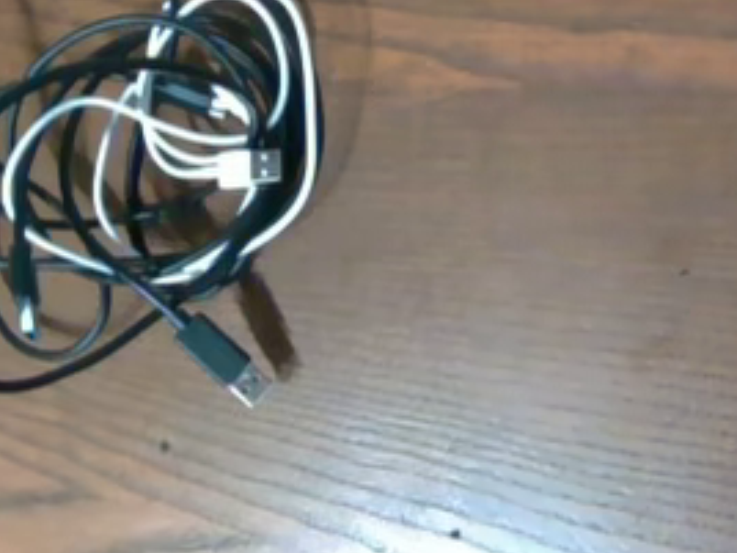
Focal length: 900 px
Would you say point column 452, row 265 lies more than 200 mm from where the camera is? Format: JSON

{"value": true}

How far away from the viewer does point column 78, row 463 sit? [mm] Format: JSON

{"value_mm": 387}

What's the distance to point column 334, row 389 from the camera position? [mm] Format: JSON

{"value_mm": 343}

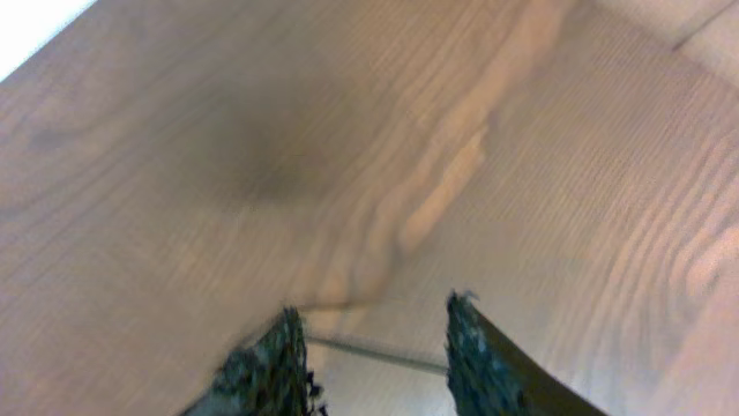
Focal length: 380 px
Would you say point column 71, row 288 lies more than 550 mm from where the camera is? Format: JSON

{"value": false}

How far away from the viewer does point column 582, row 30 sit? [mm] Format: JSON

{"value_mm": 313}

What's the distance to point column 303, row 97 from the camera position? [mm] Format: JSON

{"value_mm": 303}

